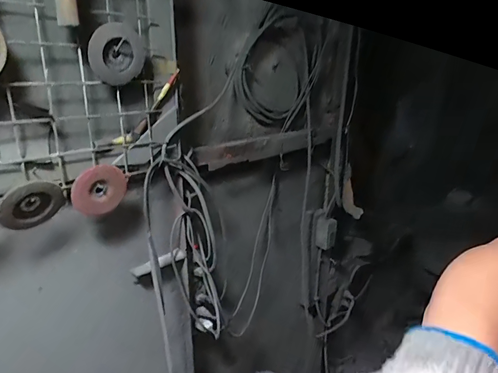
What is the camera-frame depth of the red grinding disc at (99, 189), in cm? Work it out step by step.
Opposite edges: (70, 189), (127, 189)
Physical span parallel to the image plane: about 9.7 cm
Span in pixels = 127 - 70 = 57 px
Focal length: about 370 px
Depth = focal length * physical span / span in pixels = 370 * 9.7 / 57 = 63.0 cm
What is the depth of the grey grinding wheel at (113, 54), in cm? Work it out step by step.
Opposite edges: (116, 22), (116, 86)
Physical span parallel to the image plane: about 10.6 cm
Span in pixels = 86 - 22 = 64 px
Depth = focal length * physical span / span in pixels = 370 * 10.6 / 64 = 61.3 cm
